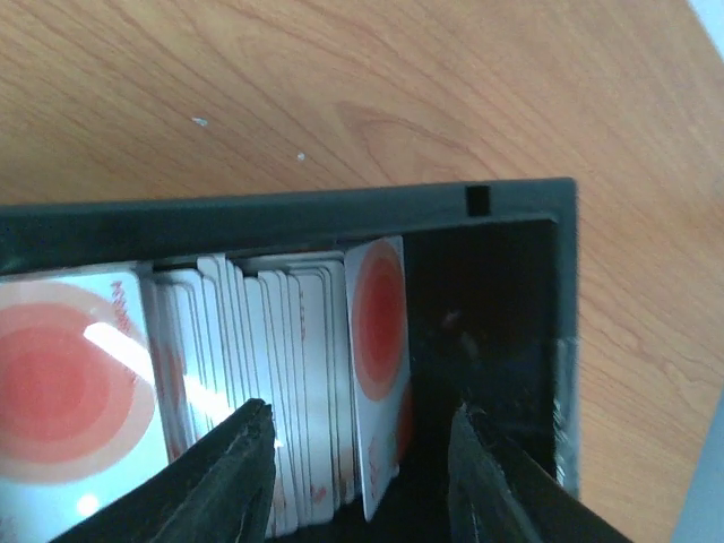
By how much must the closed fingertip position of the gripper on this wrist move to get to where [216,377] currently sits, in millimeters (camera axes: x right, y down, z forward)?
(-43, -2, 31)

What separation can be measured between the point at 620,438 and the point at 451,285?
205mm

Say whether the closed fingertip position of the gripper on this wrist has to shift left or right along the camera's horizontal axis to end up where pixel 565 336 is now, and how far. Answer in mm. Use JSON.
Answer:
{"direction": "right", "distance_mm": 51}

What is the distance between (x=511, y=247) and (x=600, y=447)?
0.206m

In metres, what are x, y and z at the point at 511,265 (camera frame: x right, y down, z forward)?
(0.042, -0.001, 0.123)

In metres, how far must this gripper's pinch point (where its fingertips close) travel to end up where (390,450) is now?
0.074

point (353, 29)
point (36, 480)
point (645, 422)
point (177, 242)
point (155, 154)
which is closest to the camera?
point (177, 242)

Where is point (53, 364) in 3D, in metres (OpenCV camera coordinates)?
(-0.076, 0.024, 0.109)

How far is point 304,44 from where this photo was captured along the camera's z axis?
0.513 ft

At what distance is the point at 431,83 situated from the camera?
18.3cm

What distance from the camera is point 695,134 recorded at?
27.9 cm

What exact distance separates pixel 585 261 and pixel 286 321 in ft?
0.590

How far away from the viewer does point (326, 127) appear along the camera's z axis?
0.163 metres

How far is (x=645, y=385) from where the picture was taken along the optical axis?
27.9 cm

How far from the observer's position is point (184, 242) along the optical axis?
7.0cm

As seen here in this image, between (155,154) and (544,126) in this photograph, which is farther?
(544,126)

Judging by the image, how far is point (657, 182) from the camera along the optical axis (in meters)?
0.264

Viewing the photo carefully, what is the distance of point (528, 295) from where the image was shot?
4.69 inches

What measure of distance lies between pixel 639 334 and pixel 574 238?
0.202 meters

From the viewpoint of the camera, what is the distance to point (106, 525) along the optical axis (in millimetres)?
49

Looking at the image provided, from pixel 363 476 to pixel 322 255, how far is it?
0.244 ft

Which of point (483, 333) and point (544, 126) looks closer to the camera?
point (483, 333)

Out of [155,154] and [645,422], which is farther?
[645,422]

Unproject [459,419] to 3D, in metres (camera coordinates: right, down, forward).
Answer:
(0.020, 0.030, 0.089)

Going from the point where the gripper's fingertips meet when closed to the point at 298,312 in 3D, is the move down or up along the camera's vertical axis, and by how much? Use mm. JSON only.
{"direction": "up", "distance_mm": 19}

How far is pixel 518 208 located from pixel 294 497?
0.367 feet

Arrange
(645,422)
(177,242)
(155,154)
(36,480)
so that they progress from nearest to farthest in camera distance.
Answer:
(177,242), (36,480), (155,154), (645,422)
